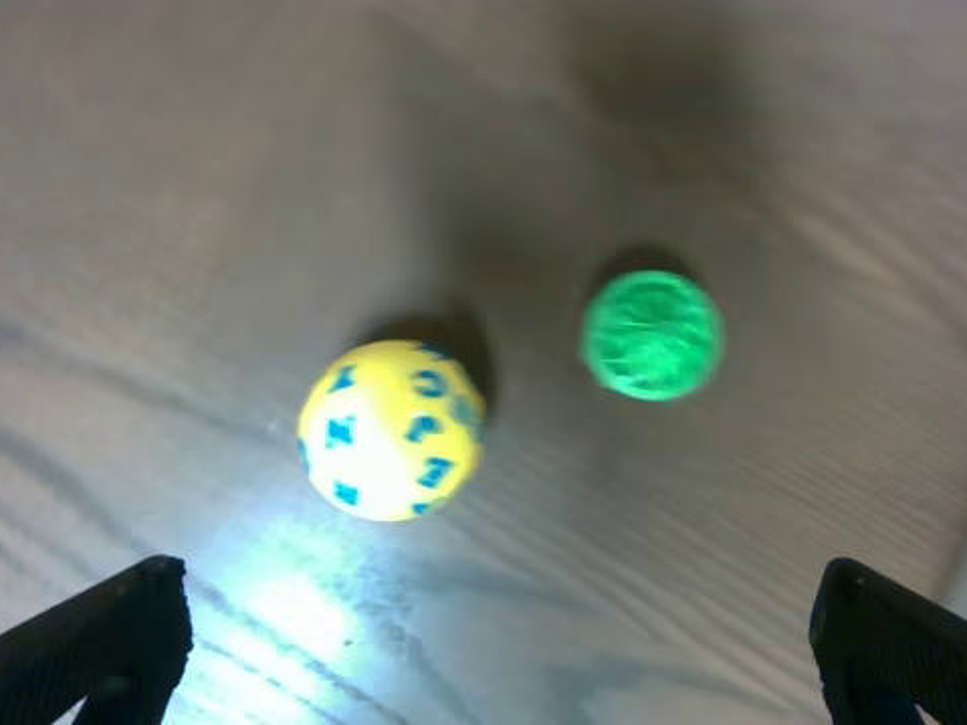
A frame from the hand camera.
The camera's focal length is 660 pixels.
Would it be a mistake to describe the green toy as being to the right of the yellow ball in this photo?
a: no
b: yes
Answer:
a: no
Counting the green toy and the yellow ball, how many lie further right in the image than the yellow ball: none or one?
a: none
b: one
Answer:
b: one
